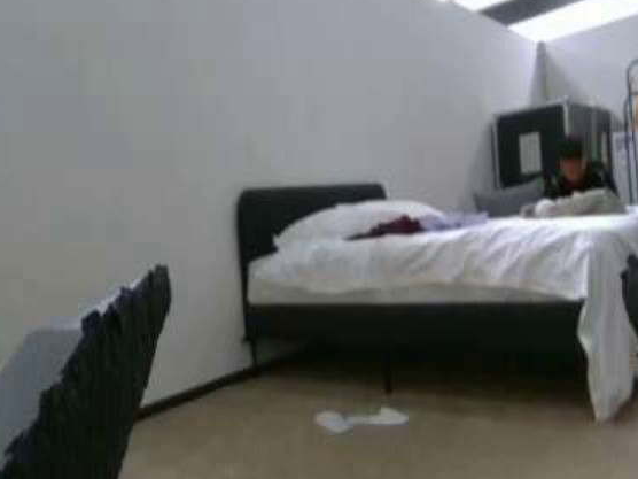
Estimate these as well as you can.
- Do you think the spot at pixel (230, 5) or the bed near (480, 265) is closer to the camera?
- The bed near (480, 265)
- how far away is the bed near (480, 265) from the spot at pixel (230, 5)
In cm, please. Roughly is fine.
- 196 cm
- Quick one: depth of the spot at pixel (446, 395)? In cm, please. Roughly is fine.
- 243 cm
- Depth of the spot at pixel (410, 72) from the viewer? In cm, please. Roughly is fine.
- 469 cm
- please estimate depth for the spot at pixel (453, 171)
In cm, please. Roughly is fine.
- 509 cm
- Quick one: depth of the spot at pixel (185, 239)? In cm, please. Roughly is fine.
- 299 cm
